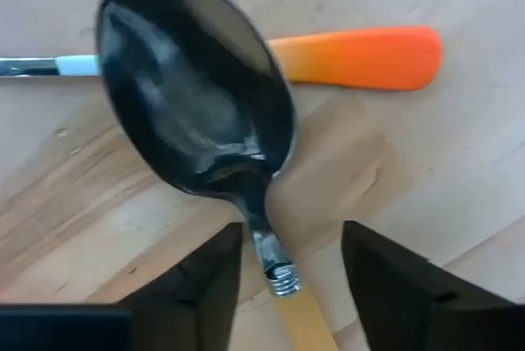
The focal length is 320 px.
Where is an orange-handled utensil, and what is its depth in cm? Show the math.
Position in the image: (355, 56)
Edge pixels: (355, 29), (355, 86)
Apparent size = 86 − 29 = 57 px
Real size ≈ 1.4 cm
Depth = focal length × real size / apparent size = 320 × 1.4 / 57 = 7.9 cm
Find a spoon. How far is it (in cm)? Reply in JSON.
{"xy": [203, 135], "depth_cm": 7.9}
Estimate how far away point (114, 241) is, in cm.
10.3
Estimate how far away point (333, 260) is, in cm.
11.7
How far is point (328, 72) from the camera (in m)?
0.083
